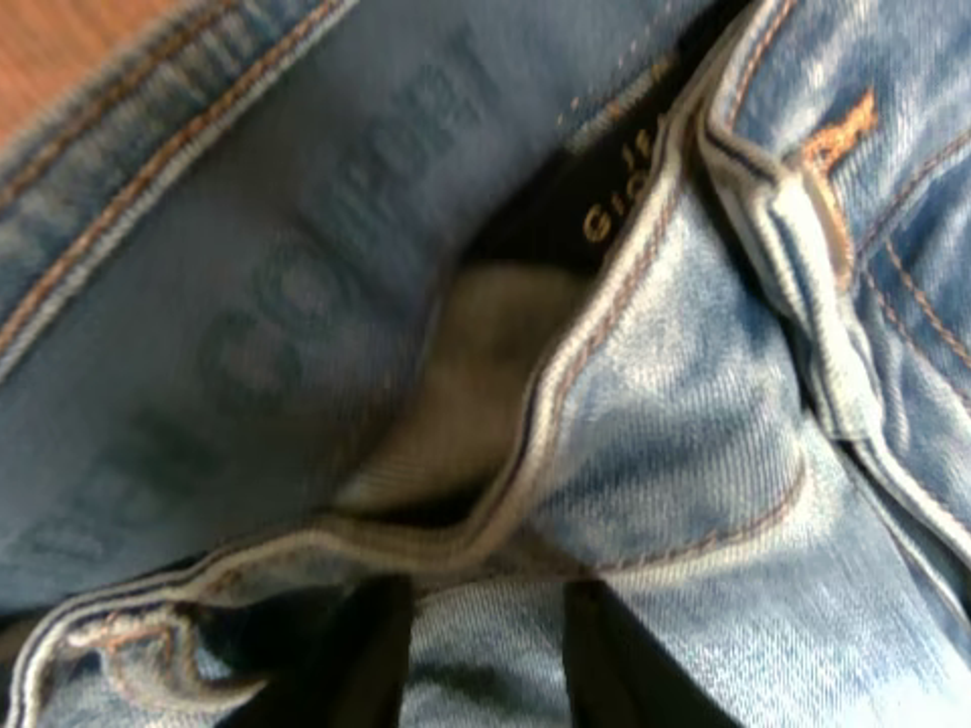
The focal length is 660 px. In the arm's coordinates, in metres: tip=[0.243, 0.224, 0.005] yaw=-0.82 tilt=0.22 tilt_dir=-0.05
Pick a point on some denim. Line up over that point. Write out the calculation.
Denim: at (820, 453)
Where the gripper would land: (485, 598)
Gap right in the image ~ 0.052 m
Gap up in the image ~ 0.018 m
Image right, in the arm's axes = (cos(yaw), sin(yaw)) = (cos(-0.82), sin(-0.82)) = (0.682, -0.731)
Image up, in the arm's axes = (-sin(yaw), cos(yaw)) = (0.731, 0.682)
Move = gap right * image right + gap up * image up = 0.052 * (0.682, -0.731) + 0.018 * (0.731, 0.682) = (0.049, -0.026) m
Target = tip + move = (0.243, 0.224) + (0.049, -0.026) = (0.292, 0.198) m
Length of the move = sqrt(0.049**2 + (-0.026)**2) = 0.055 m
Lined up before the move (within 0.02 m)? 0.055 >= 0.02, so no
